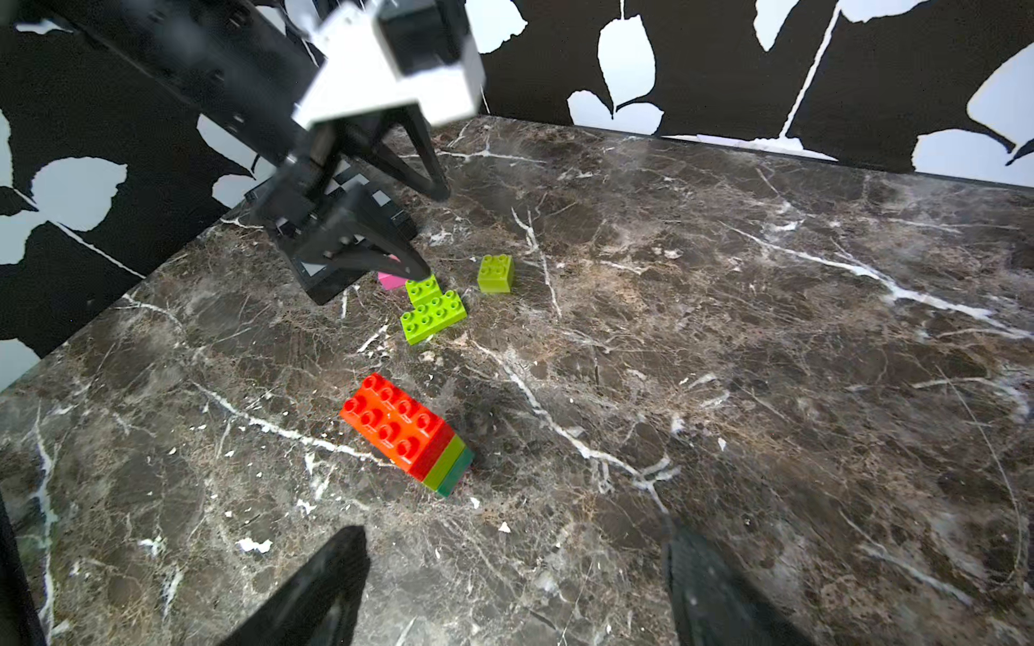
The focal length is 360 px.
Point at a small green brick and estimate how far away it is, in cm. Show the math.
Position in the image: (432, 317)
Edges: (404, 331), (461, 302)
Apparent span = √((461 - 404)² + (331 - 302)²) = 64 px
Actual span ≈ 6.2 cm
Depth = focal length × actual span / apparent span = 360 × 6.2 / 64 = 34.9 cm
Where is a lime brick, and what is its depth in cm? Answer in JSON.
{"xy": [454, 449], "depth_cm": 22.4}
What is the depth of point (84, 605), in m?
0.289
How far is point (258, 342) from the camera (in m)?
0.409
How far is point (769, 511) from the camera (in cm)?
23.2
